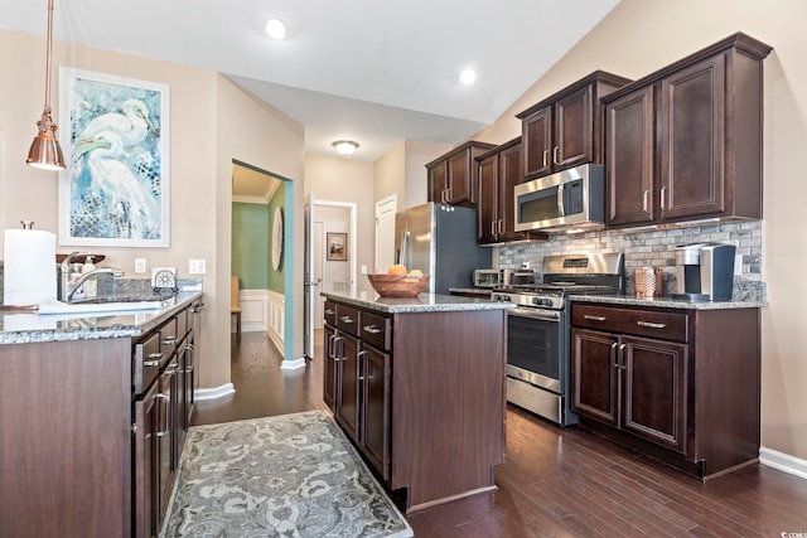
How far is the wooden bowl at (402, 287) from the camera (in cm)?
240.0
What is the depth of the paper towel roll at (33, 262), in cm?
172.5
